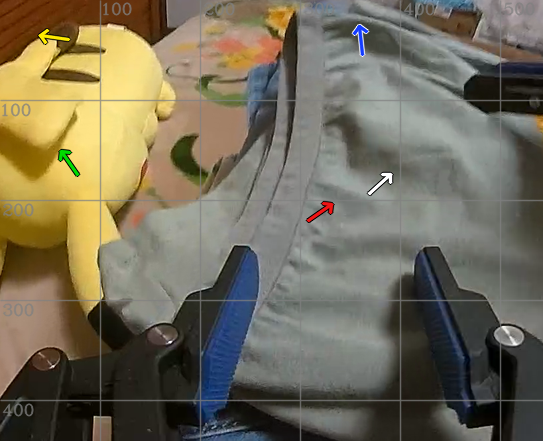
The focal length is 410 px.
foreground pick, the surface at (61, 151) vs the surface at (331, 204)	The surface at (331, 204).
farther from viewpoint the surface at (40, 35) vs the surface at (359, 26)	The surface at (40, 35).
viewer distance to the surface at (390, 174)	14.6 cm.
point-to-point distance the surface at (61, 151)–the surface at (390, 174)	35.2 cm.
